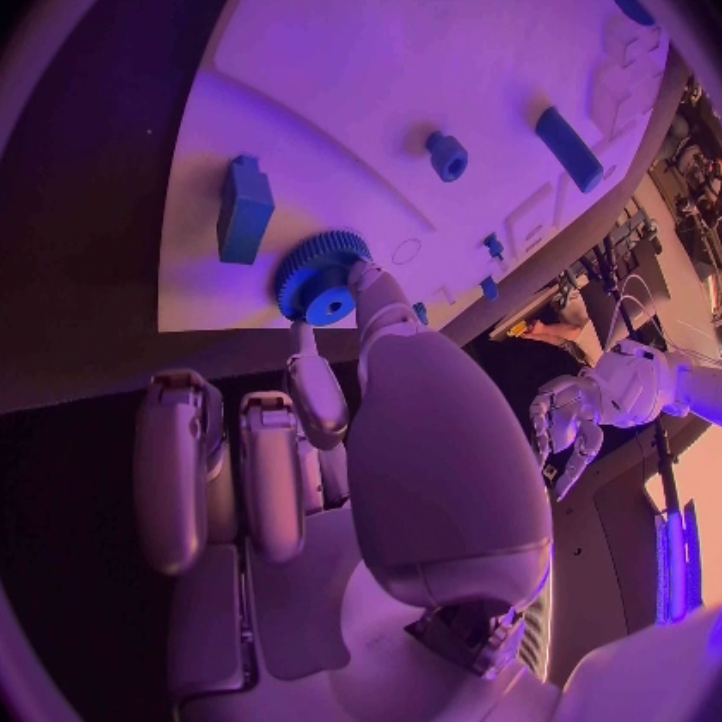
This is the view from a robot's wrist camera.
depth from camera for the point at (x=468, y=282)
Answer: 26.1 cm
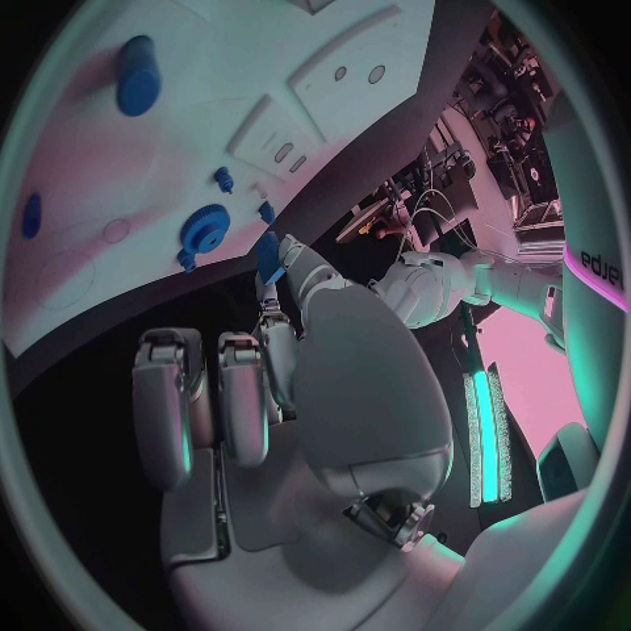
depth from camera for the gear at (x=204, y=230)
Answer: 16.2 cm
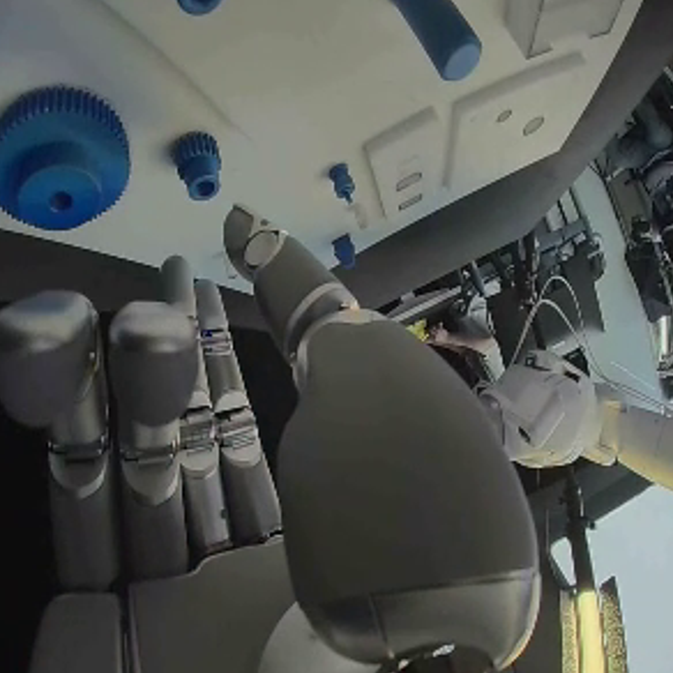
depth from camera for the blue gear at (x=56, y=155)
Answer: 7.3 cm
